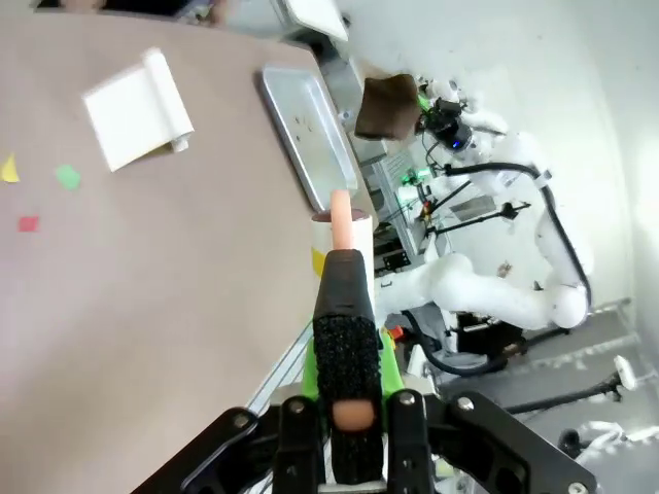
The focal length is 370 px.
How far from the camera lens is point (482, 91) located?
3.29 m

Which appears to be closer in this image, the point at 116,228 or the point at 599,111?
the point at 116,228

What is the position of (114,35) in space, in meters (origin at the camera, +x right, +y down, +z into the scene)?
(-0.317, -0.330, 0.390)

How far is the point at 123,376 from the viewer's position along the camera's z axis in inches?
13.42

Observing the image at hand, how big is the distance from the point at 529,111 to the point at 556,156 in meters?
0.54

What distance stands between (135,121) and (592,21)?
11.459 feet

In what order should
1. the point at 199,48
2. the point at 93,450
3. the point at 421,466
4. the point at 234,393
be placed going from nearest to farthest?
the point at 421,466 < the point at 93,450 < the point at 234,393 < the point at 199,48

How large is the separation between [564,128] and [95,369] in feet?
13.24

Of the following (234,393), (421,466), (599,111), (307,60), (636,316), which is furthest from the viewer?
(636,316)

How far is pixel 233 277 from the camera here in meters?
0.54

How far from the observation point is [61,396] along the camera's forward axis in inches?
10.64

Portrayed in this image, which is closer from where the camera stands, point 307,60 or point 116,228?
point 116,228

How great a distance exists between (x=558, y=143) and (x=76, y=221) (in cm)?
398.9

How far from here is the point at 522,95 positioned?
3.13 metres

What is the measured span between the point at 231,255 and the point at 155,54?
1.014ft

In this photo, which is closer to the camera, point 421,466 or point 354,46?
point 421,466

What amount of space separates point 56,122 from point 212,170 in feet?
0.87

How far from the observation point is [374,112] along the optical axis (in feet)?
2.37

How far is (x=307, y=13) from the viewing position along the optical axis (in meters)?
1.16

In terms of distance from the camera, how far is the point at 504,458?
8.3 centimetres

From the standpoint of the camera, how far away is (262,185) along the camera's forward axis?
0.66 metres

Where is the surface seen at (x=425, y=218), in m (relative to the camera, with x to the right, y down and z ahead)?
(0.600, -0.323, 2.446)

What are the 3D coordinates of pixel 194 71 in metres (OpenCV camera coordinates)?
(-0.242, -0.331, 0.540)
